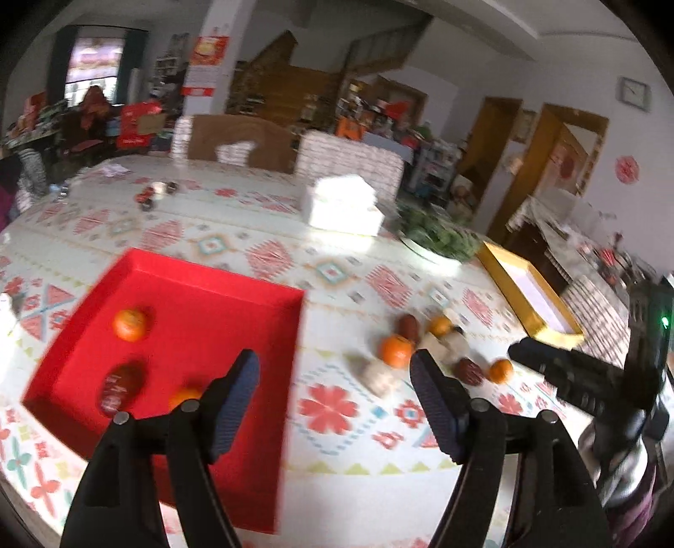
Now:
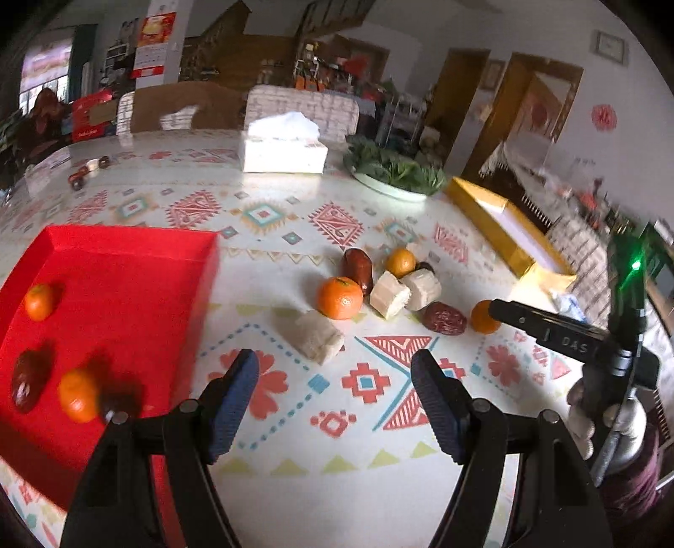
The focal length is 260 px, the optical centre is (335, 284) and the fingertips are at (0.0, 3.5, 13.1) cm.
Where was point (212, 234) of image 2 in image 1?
[301, 292]
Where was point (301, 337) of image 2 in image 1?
[367, 378]
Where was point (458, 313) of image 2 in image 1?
[479, 368]
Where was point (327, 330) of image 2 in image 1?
[387, 375]
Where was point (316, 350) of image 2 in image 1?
[378, 389]
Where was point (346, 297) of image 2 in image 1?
[401, 351]
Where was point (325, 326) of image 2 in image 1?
[389, 372]
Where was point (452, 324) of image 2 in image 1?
[474, 376]
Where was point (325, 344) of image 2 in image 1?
[385, 385]
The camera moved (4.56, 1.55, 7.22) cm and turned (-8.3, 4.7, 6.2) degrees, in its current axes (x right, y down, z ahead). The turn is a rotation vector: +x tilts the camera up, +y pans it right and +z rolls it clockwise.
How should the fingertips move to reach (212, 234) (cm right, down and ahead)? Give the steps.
In image 1: (301, 292)
Lens distortion: too large to triangulate
Depth ≈ 19.8 cm
Right of the camera ≈ -10.3 cm
Down from the camera ≈ -4.2 cm
From the fingertips = (right, down, depth) − fingertips = (-10.3, -4.2, 19.8) − (0.0, 3.5, 13.1) = (-10.3, -7.7, 6.7) cm
Between the fingers? no
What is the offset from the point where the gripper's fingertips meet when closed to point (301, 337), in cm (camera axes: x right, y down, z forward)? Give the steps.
In image 1: (367, 378)
Lens distortion: too large to triangulate
Depth ≈ 17.9 cm
Right of the camera = (x − centre x) × depth / focal length = (301 − 335) × 17.9 / 260 = -2.3 cm
Down from the camera = (y − centre y) × depth / focal length = (337 − 284) × 17.9 / 260 = 3.6 cm
From the fingertips = (right, down, depth) − fingertips = (-2.3, 3.6, 17.9) − (0.0, 3.5, 13.1) = (-2.3, 0.1, 4.8) cm
Between the fingers? no
